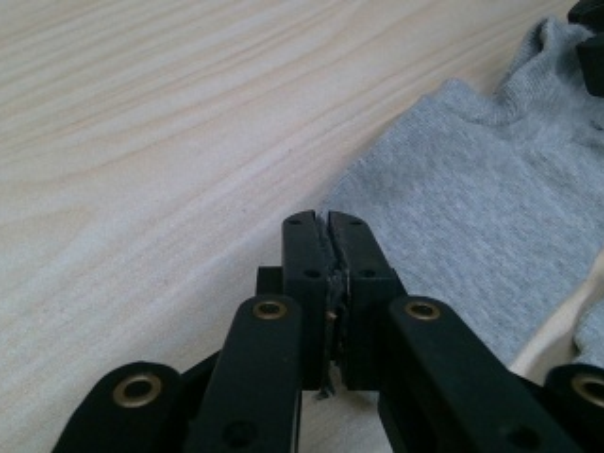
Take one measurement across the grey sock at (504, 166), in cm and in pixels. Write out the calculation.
True size ≈ 7.2 cm
Opposite edges: (428, 97), (598, 252)
Size in pixels = sqrt((598 - 428)^2 + (252 - 97)^2) = 230 px
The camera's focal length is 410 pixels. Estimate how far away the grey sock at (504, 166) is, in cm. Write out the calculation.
Distance = focal length * true size / size in pixels = 410 * 7.2 / 230 = 12.8 cm
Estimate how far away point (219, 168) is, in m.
0.137
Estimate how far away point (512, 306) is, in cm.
10.6
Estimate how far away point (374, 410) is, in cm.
10.7
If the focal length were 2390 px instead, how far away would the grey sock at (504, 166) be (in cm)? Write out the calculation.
Distance = focal length * true size / size in pixels = 2390 * 7.2 / 230 = 74.8 cm
